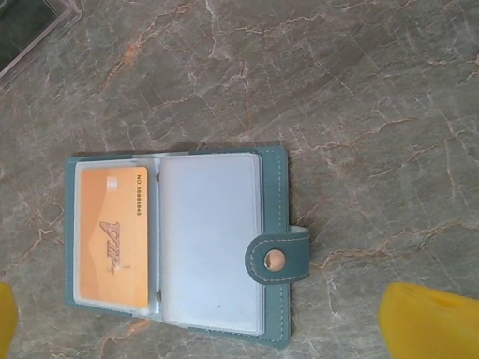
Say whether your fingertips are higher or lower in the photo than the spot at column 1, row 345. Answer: higher
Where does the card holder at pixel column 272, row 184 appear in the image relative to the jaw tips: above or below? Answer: above
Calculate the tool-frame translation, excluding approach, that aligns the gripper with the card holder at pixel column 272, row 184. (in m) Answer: right 0.039, down 0.022
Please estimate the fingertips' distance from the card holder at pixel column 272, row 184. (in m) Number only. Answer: 0.109
